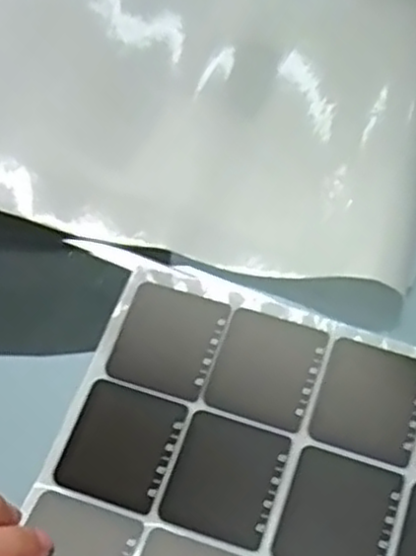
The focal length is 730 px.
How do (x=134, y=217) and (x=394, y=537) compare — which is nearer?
(x=394, y=537)

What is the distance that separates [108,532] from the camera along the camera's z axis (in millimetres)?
315

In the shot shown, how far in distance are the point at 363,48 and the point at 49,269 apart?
22.4cm

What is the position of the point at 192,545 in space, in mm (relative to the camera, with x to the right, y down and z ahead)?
(-7, 118, 313)

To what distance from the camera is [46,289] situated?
38.6 cm

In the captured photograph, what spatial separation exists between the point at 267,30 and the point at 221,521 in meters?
0.296

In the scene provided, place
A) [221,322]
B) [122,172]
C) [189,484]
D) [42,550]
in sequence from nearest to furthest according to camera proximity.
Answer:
[42,550]
[189,484]
[221,322]
[122,172]

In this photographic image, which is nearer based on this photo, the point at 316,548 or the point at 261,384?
the point at 316,548

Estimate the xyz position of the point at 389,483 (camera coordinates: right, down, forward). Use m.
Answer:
(0.083, 0.094, 0.326)

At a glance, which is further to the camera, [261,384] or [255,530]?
[261,384]

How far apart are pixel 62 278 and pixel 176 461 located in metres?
0.116

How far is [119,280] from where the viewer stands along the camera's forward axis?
0.379 metres

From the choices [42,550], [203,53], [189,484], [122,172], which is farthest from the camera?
[203,53]

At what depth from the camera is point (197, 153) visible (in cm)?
41.5

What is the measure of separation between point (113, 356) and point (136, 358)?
0.037 feet

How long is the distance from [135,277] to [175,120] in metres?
0.102

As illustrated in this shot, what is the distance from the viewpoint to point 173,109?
0.433 meters

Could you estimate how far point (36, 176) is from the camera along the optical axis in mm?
404

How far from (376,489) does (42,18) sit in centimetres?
32.7

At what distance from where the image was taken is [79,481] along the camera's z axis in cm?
33.2

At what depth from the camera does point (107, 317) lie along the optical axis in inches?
14.66

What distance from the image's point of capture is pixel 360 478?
0.327 m

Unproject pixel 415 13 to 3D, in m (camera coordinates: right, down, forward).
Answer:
(0.124, -0.157, 0.456)
